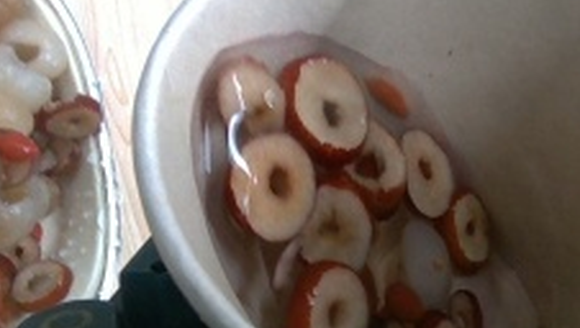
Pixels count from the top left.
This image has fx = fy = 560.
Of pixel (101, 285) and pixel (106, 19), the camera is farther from pixel (106, 19).
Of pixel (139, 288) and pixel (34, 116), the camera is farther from pixel (34, 116).
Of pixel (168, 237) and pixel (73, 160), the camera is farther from pixel (73, 160).
